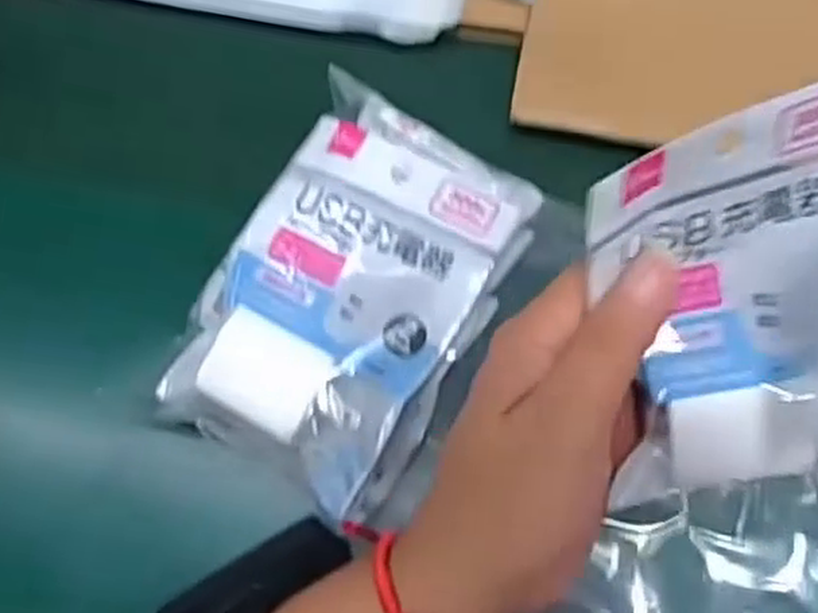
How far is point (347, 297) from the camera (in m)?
0.340
